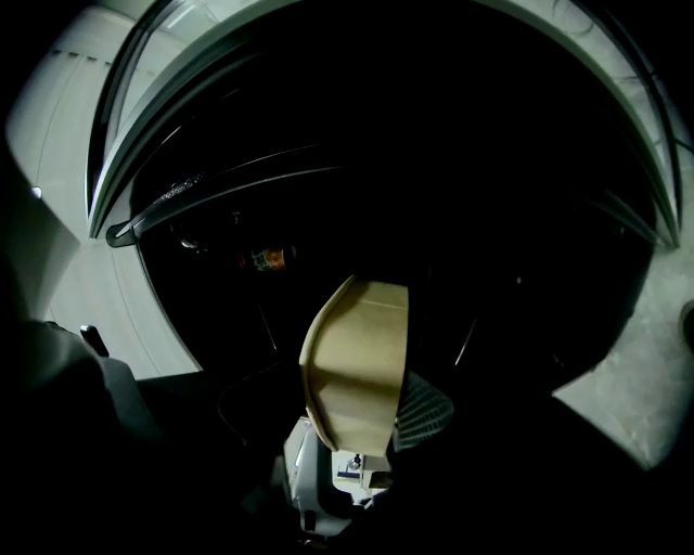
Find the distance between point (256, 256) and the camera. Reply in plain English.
28.0cm.
